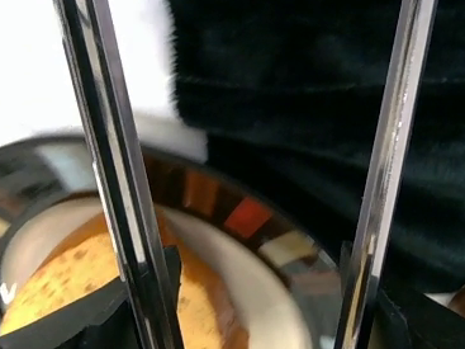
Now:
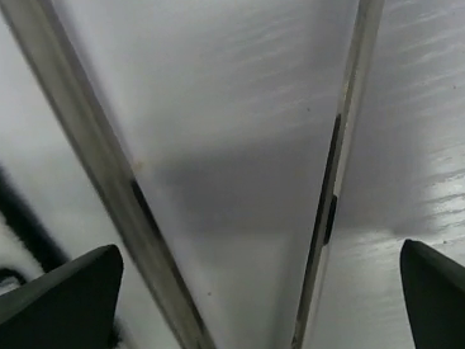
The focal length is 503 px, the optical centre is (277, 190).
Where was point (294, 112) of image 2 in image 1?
out of view
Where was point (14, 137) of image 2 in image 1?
out of view
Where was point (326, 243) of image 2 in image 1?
out of view
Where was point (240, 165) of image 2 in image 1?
out of view
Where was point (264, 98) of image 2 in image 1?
out of view
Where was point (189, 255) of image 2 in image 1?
out of view
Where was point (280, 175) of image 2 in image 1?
out of view
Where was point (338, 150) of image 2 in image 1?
out of view
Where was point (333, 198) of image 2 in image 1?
out of view
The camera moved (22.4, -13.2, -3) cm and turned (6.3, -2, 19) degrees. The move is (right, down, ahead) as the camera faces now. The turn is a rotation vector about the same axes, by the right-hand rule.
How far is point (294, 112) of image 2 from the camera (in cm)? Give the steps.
Same point in image 1: out of view, so can't triangulate
Depth by eye ≈ 14.7 cm
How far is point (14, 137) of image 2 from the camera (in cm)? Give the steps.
Same point in image 1: out of view, so can't triangulate
Depth by eye ≈ 15.5 cm
